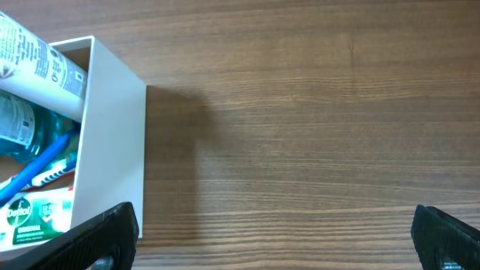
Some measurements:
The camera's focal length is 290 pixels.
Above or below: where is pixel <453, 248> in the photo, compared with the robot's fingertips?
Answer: below
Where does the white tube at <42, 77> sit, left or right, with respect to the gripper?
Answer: left
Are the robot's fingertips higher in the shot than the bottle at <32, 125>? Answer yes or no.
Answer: no
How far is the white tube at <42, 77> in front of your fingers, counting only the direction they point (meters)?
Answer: about 0.160m
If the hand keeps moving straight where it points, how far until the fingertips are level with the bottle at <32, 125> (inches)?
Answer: about 7.9in
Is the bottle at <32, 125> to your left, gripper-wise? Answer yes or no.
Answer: yes
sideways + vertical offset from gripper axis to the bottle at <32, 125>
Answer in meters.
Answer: left 0.271m and down 0.070m
